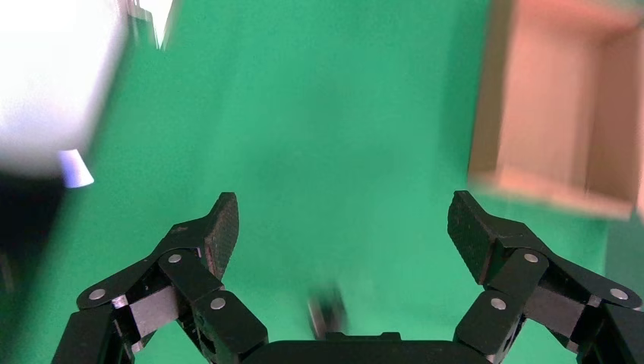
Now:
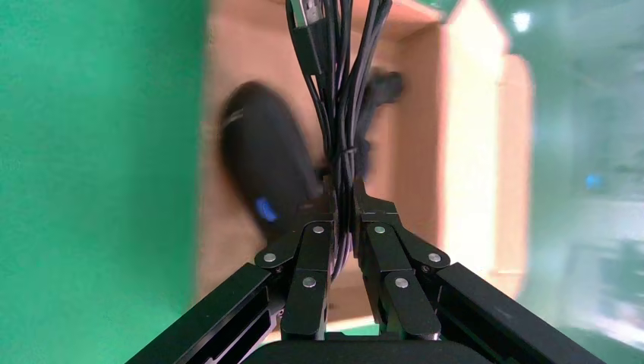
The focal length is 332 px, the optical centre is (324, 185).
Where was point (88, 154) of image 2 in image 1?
[415, 42]
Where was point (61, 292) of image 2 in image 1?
[397, 109]
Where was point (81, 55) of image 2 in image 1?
out of view
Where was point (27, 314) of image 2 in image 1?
[383, 115]
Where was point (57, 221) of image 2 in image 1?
[399, 73]
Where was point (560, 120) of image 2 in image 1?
out of view
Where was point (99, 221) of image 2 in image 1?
[416, 78]
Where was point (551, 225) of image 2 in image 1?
out of view
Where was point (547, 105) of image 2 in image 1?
out of view
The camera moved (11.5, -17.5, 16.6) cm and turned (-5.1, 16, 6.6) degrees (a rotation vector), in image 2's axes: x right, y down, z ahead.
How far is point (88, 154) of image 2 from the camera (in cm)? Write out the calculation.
Same point in image 1: (415, 42)
Lens distortion: small
With the camera's turn undone = (415, 42) rotated by (5.1, -16, -6.6) degrees = (303, 6)
Parallax in x = 303 - 88 = 215 px
Pixels from centre = 303 - 324 = -21 px
Depth = (focal length * move right - pixels from centre * move ahead) / parallax = (332 * 11.5 - (-21) * 16.6) / 215 = (3818 - (-348.6)) / 215 = 4166.6 / 215 = 19.4 cm
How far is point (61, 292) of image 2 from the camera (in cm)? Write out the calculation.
Same point in image 1: (397, 109)
Lens distortion: small
With the camera's turn undone = (397, 109) rotated by (5.1, -16, -6.6) degrees = (293, 76)
Parallax in x = 293 - 61 = 232 px
Pixels from centre = 293 - 324 = -31 px
Depth = (focal length * move right - pixels from centre * move ahead) / parallax = (332 * 11.5 - (-31) * 16.6) / 232 = (3818 - (-514.6)) / 232 = 4332.6 / 232 = 18.7 cm
